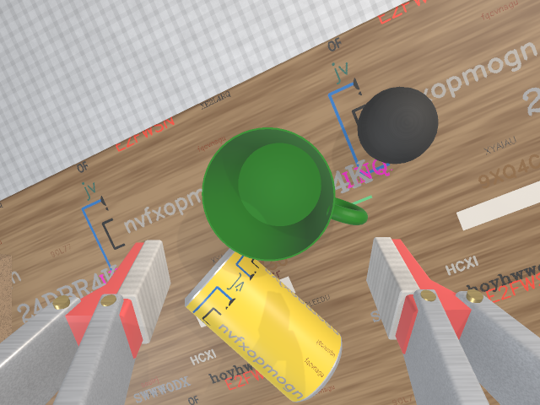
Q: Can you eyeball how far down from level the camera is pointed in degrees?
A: 80 degrees
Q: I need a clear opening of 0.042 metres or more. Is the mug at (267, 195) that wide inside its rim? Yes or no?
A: Yes
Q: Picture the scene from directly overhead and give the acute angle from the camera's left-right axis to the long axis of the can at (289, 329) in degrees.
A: 41 degrees
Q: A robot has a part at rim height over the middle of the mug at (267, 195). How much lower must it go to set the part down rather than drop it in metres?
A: 0.087 metres
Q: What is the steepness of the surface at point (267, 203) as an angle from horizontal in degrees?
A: 0 degrees
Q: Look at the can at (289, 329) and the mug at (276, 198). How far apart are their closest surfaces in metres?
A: 0.019 metres
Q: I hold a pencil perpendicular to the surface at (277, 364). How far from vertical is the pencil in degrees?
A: 8 degrees
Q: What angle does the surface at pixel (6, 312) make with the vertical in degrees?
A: 0 degrees
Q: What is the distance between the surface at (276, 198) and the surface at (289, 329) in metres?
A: 0.108 metres
